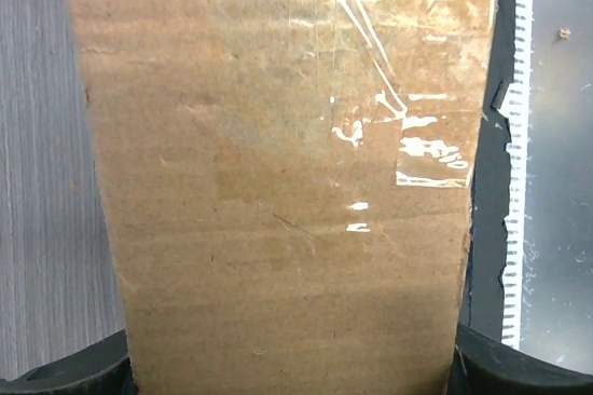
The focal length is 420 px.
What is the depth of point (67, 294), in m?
0.308
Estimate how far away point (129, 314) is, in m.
0.073
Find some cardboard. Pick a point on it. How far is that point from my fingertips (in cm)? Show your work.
Where the fingertips would meet: pixel (301, 295), depth ≈ 14.9 cm
Cardboard: pixel (285, 127), depth ≈ 6.7 cm
Ahead = object depth - fingertip depth = 6.7 - 14.9 = -8.2 cm
Right of the fingertips ≈ -0.1 cm
Down from the fingertips ≈ -3.6 cm
Distance = sqrt(ahead^2 + right^2 + down^2) = sqrt((-8.2)^2 + (-0.1)^2 + (-3.6)^2) = 9.0 cm
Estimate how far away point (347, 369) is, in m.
0.079
